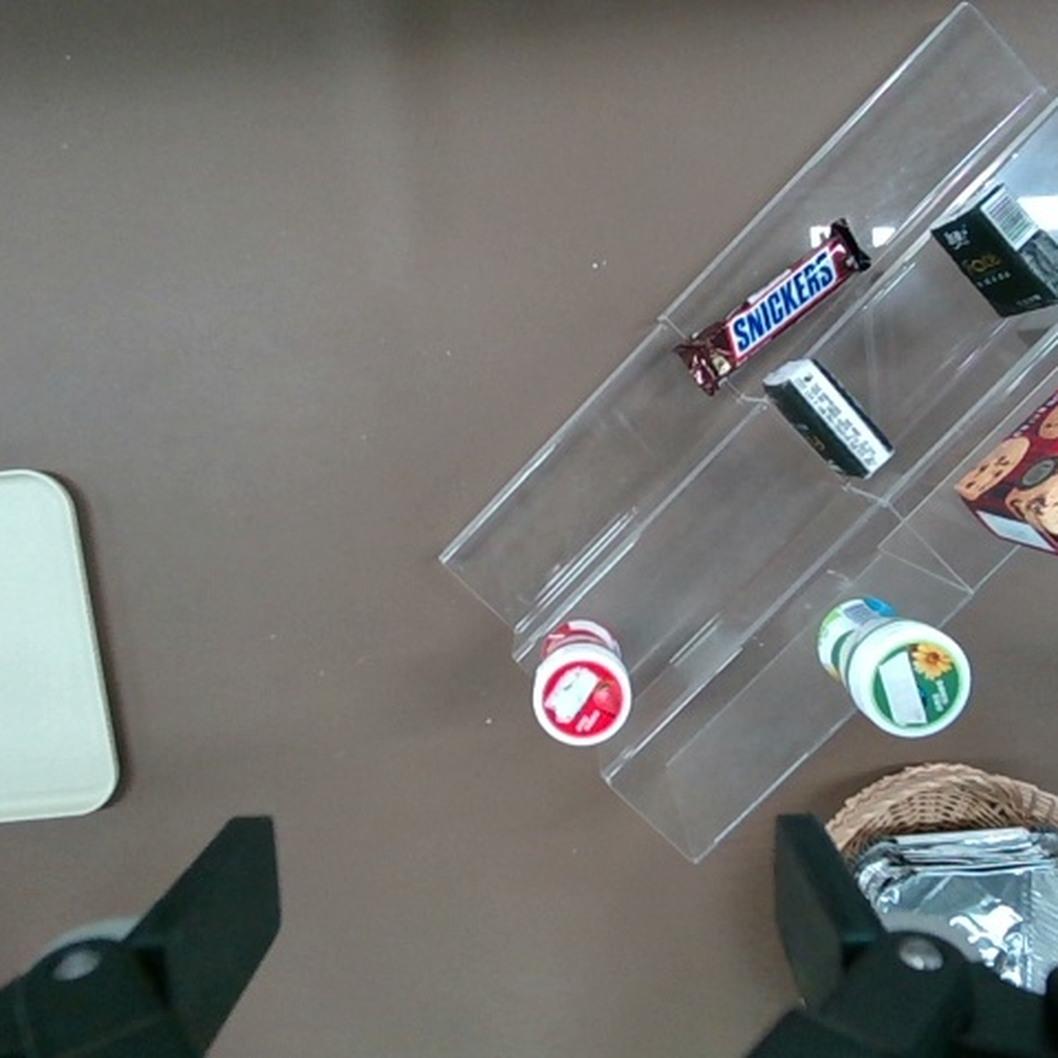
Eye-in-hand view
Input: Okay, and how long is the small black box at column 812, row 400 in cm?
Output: approximately 7.1 cm
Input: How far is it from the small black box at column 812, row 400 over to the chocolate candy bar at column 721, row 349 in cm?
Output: approximately 8.9 cm
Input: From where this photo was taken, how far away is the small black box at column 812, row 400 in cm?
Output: approximately 44.9 cm
